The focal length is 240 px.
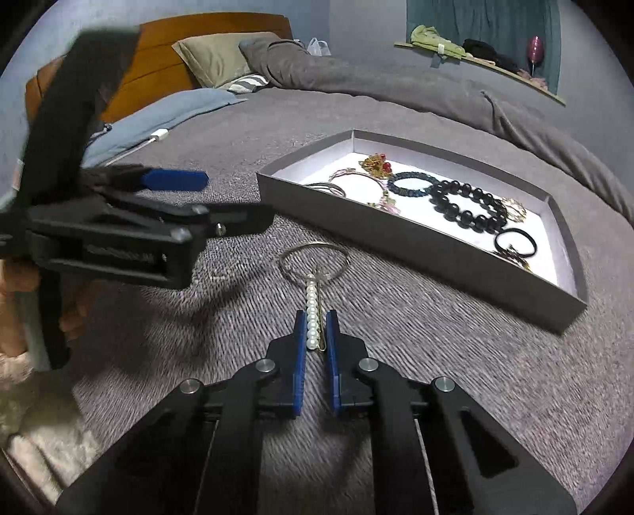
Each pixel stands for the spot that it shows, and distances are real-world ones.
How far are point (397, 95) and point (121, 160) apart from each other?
820mm

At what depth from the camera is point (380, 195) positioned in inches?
9.31

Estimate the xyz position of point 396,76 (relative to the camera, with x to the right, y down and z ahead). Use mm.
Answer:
(287, -637, 634)

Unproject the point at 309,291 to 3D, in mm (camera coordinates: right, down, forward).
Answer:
(-3, 19, 148)

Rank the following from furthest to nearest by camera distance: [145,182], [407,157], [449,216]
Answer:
[407,157]
[449,216]
[145,182]

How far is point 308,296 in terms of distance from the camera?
0.145 meters

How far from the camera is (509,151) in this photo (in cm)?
39.9

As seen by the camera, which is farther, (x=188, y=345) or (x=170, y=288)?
(x=188, y=345)

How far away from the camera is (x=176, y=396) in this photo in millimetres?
59

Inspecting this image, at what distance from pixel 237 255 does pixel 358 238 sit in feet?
0.299

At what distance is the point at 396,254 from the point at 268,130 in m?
0.383

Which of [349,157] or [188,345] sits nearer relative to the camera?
[188,345]

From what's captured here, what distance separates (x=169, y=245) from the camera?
6.8cm

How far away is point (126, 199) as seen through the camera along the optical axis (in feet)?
0.263

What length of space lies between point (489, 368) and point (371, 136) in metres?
0.309

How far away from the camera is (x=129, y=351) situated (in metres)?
0.119

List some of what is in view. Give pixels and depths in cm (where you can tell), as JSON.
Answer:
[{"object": "grey bedspread", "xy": [436, 356], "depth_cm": 11.2}, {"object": "dark bead bracelet", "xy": [468, 206]}, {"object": "pearl clip", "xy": [312, 316], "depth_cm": 13.1}, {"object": "tray", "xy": [416, 245], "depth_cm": 15.0}, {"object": "thin metal bangle", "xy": [312, 260]}]

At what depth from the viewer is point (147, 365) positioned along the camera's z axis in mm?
114
